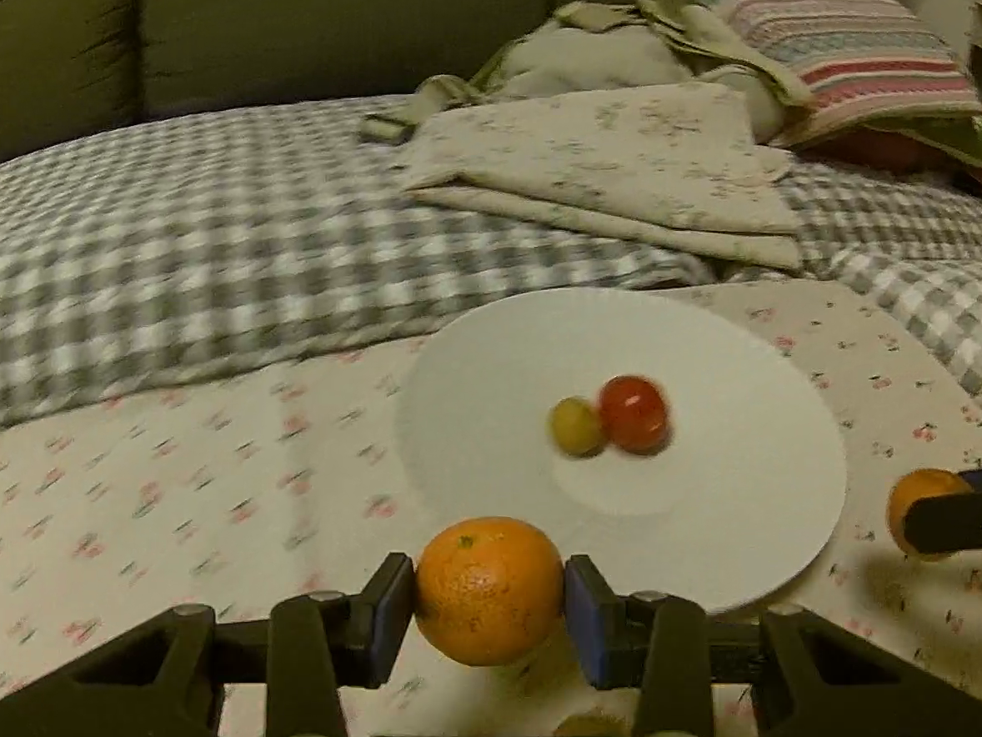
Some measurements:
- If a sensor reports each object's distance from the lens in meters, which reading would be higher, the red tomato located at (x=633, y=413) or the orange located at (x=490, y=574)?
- the red tomato
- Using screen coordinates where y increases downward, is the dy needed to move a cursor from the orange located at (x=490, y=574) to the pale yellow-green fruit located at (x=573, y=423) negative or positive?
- negative
